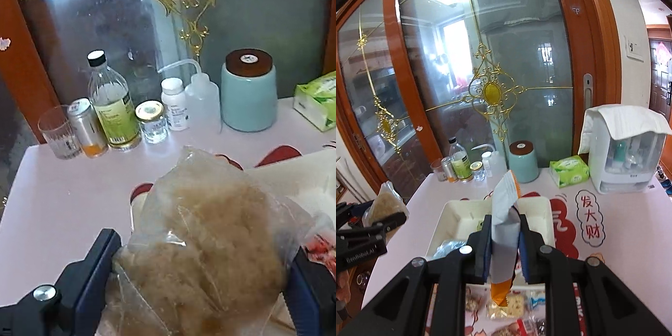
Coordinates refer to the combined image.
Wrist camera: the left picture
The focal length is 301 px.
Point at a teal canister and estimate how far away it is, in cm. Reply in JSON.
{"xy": [249, 95], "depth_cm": 51.5}
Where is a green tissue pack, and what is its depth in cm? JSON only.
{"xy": [329, 100], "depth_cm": 52.4}
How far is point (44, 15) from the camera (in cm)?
45.7
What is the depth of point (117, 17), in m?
0.493
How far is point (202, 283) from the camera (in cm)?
8.6
